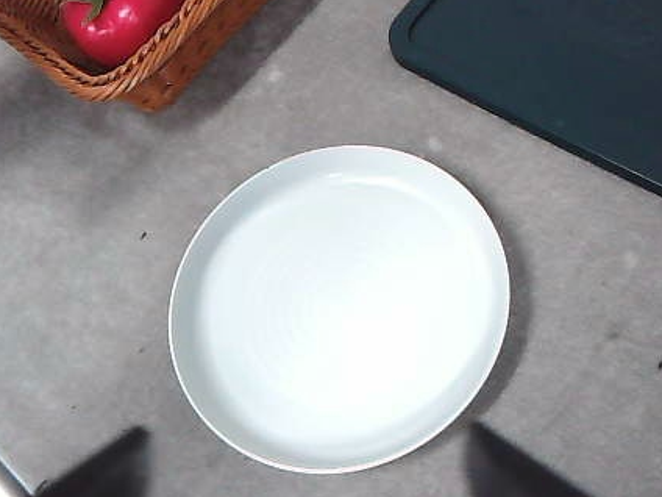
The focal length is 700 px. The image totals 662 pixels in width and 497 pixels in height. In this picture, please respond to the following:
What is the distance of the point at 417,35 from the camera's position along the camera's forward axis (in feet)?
1.477

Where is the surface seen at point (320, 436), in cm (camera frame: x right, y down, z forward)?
(-0.5, 9.6, 35.4)

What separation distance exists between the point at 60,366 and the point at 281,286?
146 millimetres

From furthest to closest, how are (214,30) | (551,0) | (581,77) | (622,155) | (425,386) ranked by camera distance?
(214,30) > (551,0) > (581,77) > (622,155) > (425,386)

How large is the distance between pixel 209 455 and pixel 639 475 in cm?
20.9

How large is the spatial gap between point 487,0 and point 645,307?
21.4cm

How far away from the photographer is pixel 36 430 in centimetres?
40.3

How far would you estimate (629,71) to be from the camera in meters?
0.400

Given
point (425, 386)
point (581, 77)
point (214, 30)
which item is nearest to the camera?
point (425, 386)

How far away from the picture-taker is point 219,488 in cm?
36.1

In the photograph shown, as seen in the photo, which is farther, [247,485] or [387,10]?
[387,10]

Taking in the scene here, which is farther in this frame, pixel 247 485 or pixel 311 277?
pixel 311 277

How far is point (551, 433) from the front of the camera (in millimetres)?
333

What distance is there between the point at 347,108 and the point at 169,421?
0.217 meters

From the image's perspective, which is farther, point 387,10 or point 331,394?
point 387,10

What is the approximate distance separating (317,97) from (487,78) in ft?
0.347

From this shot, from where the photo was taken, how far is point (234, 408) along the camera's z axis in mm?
370

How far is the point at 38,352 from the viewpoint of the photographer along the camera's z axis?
16.79 inches

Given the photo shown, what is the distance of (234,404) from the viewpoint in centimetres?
37.2

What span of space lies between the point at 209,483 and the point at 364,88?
254 millimetres

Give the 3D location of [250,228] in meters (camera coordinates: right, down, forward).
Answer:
(-0.048, -0.012, 0.417)

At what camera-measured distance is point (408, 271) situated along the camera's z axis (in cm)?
38.2

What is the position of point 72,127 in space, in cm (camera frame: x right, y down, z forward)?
(-18.5, -8.6, 50.2)
